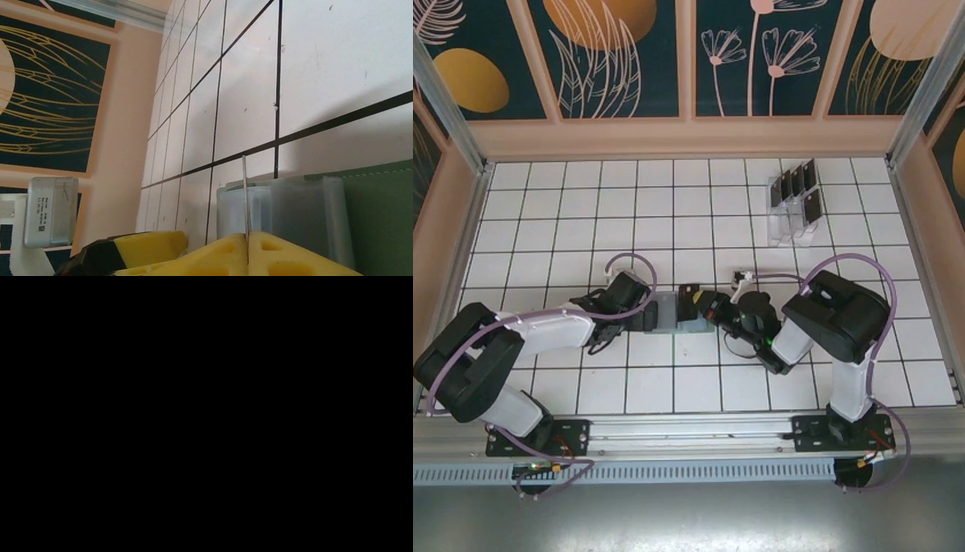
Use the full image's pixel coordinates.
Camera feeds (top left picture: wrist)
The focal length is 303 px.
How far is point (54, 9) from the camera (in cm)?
67.3
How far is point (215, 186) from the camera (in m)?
0.239
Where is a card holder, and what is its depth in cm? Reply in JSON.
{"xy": [394, 236], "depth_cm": 9.2}
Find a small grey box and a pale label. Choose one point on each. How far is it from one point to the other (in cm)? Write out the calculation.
Small grey box: pixel (43, 237), depth ≈ 17.5 cm
Pale label: pixel (46, 212), depth ≈ 17.8 cm
Offset in the image plane ≈ 1.4 cm
Depth offset = 17.8 - 17.5 = 0.3 cm
Straight-line distance = √(offset in the image plane² + depth offset²) = √(1.4² + 0.3²) = 1.4 cm
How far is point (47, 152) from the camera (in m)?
0.613
